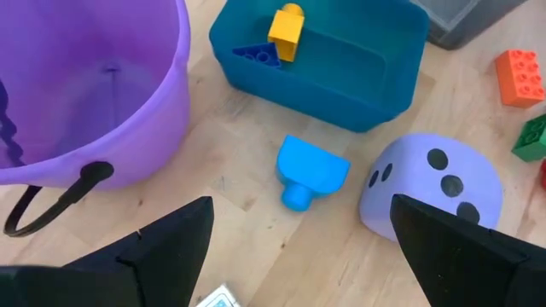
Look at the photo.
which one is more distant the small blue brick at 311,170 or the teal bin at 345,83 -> The teal bin.
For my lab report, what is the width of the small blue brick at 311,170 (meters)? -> 0.056 meters.
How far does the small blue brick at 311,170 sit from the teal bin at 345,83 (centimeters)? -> 12.3 centimeters.
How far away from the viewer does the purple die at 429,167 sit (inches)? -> 8.0 inches.
